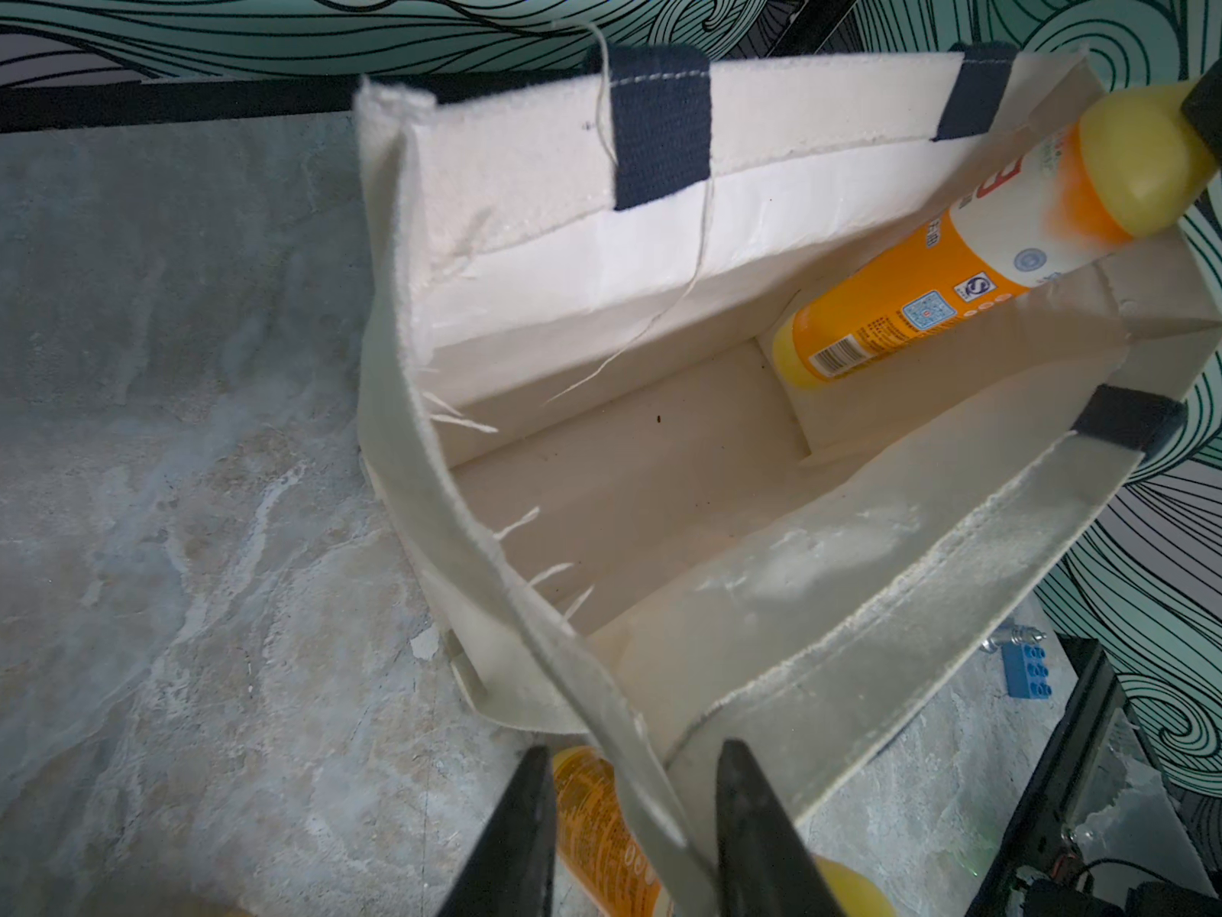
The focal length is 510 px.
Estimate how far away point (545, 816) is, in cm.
8.1
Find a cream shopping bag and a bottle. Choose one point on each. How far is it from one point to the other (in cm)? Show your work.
Cream shopping bag: at (621, 218), depth: about 13.9 cm
Bottle: at (1115, 176), depth: about 19.2 cm
Gap in the image plane: about 18.8 cm
Depth gap = 19.2 - 13.9 = 5.3 cm
Distance = sqrt(gap in the image plane^2 + depth gap^2) = sqrt(18.8^2 + 5.3^2) = 19.5 cm
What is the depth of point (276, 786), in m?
0.242
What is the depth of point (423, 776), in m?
0.269
